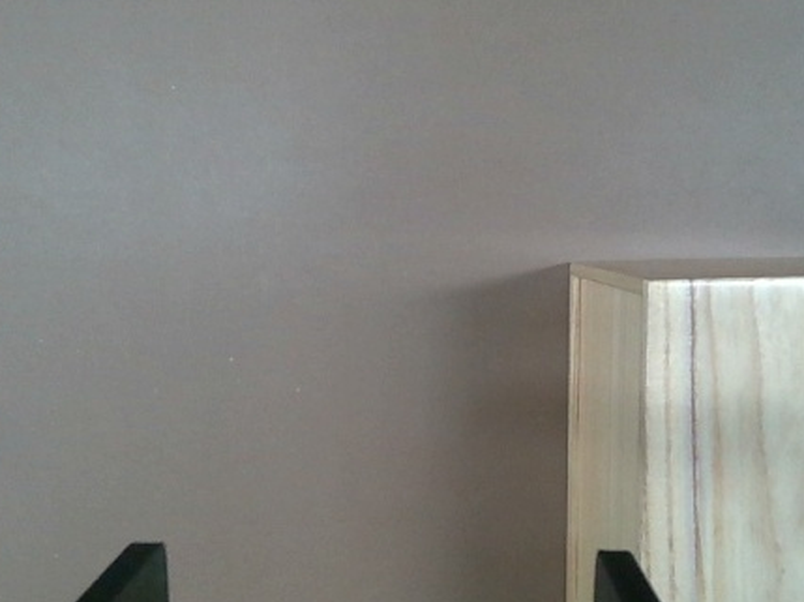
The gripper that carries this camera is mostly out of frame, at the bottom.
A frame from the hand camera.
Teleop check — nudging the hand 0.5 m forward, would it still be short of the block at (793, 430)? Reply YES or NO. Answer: NO
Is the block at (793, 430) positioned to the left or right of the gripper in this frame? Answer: The block at (793, 430)? right.
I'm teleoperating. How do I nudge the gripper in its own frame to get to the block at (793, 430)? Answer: The gripper should go 0.245 m to the right, 0.036 m down and 0.297 m forward.
